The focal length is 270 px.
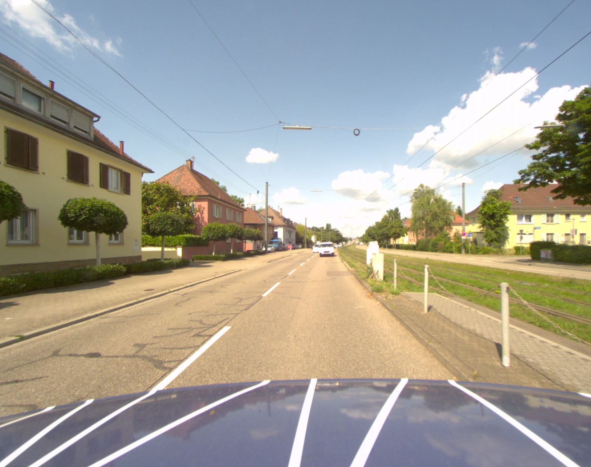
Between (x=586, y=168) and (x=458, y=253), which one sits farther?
(x=458, y=253)

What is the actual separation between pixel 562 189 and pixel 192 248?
3127cm

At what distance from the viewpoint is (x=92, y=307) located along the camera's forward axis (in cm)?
764

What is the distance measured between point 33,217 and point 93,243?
123 inches

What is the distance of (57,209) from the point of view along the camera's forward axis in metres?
13.5

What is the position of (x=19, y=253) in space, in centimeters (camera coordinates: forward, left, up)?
(1186, 1126, -86)

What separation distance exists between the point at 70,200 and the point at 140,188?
5311mm

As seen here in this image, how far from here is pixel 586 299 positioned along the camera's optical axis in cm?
747

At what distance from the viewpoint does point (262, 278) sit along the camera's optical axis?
45.0ft

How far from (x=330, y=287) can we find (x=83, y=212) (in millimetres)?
10542

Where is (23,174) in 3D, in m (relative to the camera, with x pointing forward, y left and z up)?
(12.12, 11.19, 2.42)

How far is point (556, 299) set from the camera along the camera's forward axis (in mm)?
7682

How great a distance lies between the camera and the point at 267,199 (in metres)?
41.2

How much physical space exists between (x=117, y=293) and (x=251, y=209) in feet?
156

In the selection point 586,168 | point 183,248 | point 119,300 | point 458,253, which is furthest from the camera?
point 458,253

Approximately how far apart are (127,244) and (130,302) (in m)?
11.4

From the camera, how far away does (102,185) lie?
1604 centimetres

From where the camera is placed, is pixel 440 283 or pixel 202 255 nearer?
pixel 440 283

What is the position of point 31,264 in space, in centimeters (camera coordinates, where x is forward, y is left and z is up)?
(1229, 1122, -139)

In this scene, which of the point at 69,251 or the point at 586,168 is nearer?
the point at 69,251

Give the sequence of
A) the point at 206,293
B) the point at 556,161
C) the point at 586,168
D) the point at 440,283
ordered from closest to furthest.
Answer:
the point at 206,293 → the point at 440,283 → the point at 586,168 → the point at 556,161

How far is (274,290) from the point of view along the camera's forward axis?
973 centimetres

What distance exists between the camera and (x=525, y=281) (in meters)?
11.4
